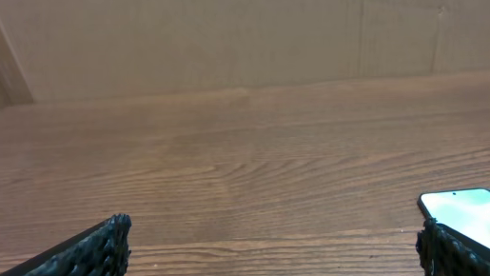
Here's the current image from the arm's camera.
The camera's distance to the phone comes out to 29.7cm.
